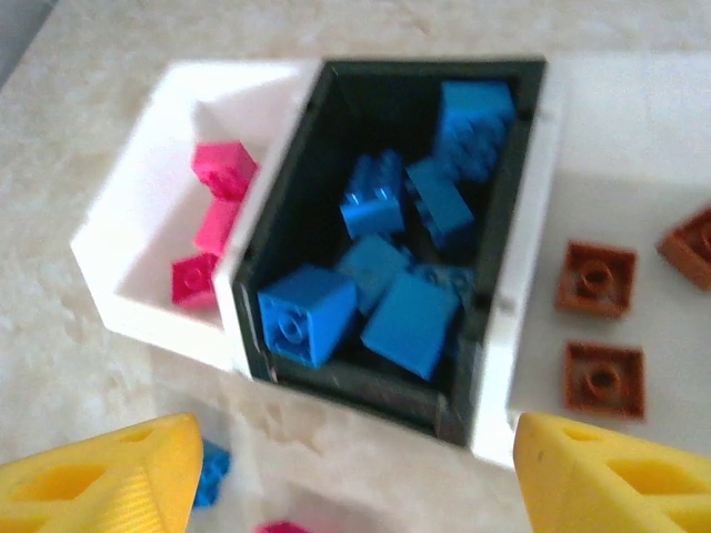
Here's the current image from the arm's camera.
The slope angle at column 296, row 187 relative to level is 82°.
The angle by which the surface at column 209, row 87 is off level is 83°.
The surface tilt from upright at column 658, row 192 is 87°.
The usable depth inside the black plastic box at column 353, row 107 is 68 mm.
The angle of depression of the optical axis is 61°.
